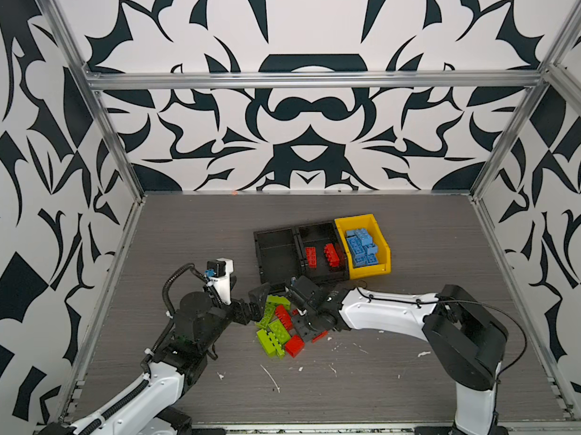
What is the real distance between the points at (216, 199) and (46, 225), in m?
0.51
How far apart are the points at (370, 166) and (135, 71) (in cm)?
76.1
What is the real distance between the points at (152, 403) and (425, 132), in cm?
102.6
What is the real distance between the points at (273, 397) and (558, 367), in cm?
73.1
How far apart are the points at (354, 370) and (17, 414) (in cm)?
72.7
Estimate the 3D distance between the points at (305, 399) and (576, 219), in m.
0.77
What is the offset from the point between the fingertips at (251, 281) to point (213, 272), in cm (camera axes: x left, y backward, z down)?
6.0, 12.1, -3.5
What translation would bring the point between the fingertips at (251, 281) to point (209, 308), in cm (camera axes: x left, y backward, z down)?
5.1, 19.3, 2.2
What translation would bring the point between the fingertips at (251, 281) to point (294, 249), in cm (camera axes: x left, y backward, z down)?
-10.4, -16.9, -6.5
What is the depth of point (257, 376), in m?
0.85
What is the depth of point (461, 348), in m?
0.49
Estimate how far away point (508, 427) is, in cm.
78.9
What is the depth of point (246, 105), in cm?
103.3
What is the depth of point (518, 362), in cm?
51.3
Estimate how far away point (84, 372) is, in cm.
87.5
